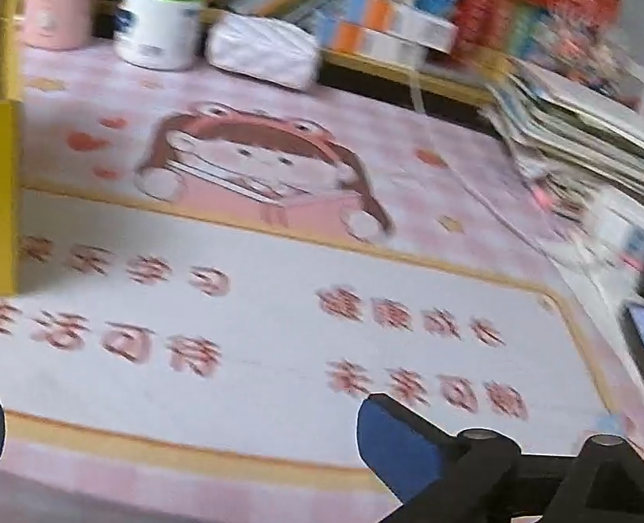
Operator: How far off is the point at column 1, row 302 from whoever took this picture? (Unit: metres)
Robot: 0.288 metres
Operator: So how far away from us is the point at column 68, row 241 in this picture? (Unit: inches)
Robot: 13.7 inches
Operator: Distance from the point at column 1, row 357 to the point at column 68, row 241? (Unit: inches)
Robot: 4.3 inches
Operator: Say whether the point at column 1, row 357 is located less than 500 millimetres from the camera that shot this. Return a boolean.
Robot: true
